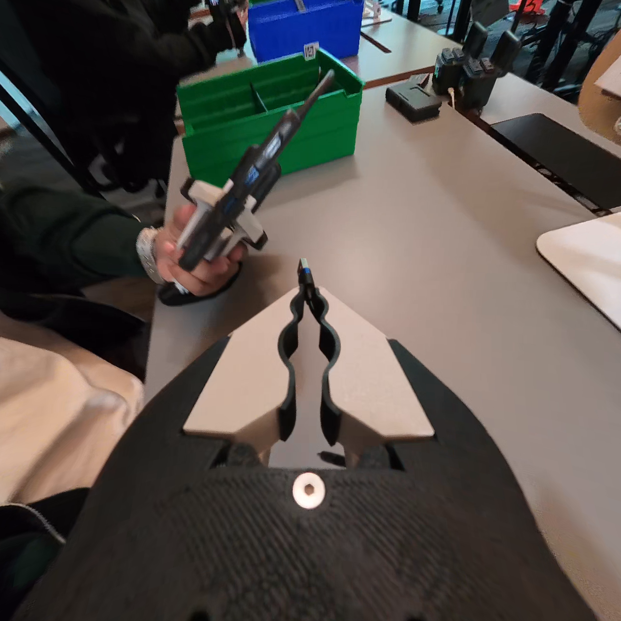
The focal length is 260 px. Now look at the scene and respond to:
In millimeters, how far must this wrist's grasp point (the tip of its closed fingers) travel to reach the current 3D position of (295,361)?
144

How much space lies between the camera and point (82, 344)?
0.380 meters

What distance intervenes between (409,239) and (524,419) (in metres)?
0.233

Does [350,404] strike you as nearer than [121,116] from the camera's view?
Yes

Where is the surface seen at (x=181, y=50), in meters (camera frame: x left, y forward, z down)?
(0.371, 0.749, -0.747)

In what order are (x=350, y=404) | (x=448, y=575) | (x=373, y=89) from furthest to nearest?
(x=373, y=89), (x=350, y=404), (x=448, y=575)

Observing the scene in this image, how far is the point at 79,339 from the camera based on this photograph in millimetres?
372

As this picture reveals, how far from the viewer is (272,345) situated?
0.091 metres

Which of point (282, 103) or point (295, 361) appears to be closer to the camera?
point (295, 361)

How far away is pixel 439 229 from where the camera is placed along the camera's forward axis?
353 millimetres

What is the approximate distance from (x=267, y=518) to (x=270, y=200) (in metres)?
0.449

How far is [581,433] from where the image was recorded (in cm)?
21.2

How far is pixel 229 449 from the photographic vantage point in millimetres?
61

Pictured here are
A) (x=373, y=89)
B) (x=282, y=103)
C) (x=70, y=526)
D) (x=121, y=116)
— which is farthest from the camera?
(x=121, y=116)

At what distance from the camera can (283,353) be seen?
0.089 m

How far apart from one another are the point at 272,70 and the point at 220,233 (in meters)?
0.514

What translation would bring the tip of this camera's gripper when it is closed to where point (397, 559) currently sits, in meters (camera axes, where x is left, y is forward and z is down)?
(-0.014, -0.111, 0.054)

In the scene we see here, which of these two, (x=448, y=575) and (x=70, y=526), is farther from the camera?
(x=70, y=526)

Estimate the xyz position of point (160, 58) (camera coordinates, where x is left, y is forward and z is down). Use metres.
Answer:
(0.423, 0.734, -0.710)

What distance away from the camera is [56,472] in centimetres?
24.5

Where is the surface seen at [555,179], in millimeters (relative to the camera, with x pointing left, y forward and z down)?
(-362, 384, -192)

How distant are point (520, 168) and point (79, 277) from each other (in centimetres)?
64.8

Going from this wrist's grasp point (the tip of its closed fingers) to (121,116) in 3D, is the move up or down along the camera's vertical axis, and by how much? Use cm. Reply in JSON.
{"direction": "up", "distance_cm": 55.6}

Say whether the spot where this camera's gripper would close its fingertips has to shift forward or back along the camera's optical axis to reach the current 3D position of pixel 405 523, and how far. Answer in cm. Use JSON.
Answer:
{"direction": "back", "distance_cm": 10.7}

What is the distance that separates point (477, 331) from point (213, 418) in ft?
0.932

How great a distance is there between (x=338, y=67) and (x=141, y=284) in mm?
1361

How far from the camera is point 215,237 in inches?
6.84
